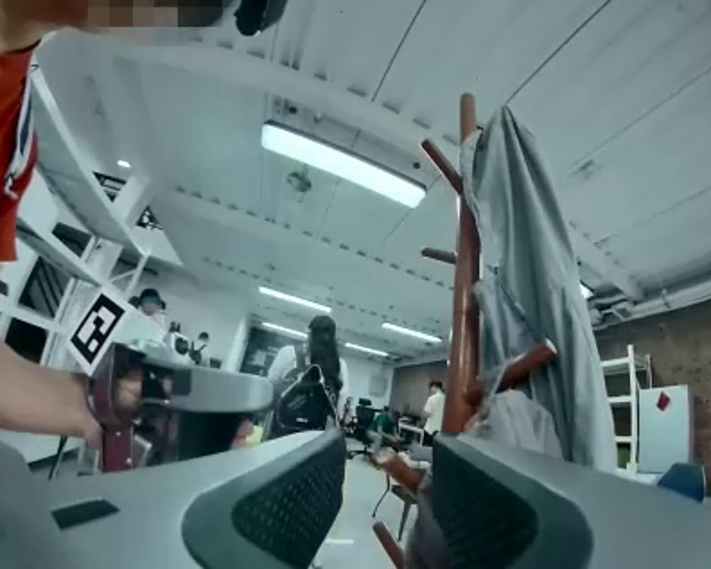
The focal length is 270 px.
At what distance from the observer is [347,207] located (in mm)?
2597

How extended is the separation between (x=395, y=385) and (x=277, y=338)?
2331mm

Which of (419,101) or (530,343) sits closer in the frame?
(530,343)

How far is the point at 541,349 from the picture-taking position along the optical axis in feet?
0.639

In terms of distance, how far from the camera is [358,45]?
1.270 m

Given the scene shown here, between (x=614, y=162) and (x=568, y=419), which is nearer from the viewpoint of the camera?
(x=568, y=419)

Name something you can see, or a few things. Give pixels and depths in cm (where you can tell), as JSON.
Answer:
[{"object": "grey coat", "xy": [534, 259], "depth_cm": 23.1}, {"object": "cap", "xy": [514, 417]}]

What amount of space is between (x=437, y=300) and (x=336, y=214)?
6.686ft

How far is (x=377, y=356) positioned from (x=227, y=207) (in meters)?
3.355

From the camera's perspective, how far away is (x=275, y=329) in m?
4.992

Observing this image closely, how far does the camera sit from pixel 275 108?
176.8 centimetres

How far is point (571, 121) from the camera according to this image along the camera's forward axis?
4.015ft

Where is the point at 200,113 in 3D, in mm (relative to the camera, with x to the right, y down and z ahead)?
(-1301, -1383, 1902)

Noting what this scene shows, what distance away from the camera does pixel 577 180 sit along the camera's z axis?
5.135 feet

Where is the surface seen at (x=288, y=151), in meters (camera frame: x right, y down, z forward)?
(-0.460, -0.879, 1.703)

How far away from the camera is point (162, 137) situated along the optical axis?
2170 mm

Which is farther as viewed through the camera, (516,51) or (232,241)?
(232,241)

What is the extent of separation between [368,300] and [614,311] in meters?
3.542
